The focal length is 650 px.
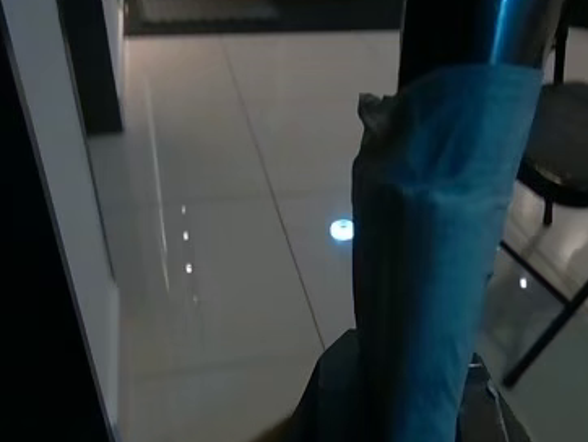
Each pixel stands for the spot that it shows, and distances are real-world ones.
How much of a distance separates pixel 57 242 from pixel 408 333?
2.259 ft

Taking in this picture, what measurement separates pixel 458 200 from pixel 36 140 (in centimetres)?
64.6

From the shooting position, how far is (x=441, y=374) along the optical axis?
0.065 m

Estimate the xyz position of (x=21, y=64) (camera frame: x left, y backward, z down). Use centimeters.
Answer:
(24.1, -61.9, -13.7)

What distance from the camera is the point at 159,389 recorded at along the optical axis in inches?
39.86

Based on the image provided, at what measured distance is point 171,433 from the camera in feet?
3.119

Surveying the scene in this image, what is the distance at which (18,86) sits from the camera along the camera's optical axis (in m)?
0.606

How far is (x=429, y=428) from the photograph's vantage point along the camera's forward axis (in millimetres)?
66

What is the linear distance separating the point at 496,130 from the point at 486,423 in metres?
0.033

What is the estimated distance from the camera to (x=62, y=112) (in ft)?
2.760

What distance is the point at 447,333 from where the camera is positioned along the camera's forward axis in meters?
0.064

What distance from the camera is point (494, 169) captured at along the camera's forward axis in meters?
0.064

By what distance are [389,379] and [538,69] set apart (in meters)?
0.043

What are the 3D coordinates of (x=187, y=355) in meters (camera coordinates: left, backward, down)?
(0.174, -1.073, 0.221)

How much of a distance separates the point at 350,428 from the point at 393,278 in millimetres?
17

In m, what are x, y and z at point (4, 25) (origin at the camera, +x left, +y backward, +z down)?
(0.237, -0.576, -0.159)

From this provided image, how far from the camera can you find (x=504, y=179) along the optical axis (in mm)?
65
